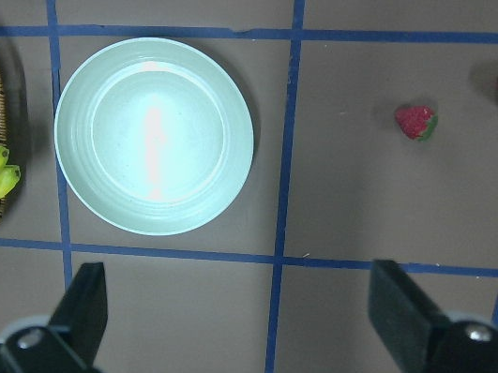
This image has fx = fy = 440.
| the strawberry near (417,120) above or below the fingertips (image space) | above |
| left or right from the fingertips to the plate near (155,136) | left |
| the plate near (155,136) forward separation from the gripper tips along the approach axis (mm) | 293 |
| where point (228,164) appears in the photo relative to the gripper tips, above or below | above |
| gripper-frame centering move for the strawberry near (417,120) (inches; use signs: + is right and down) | [+7.0, -1.1] |
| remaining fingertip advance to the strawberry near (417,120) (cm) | 25.6 |
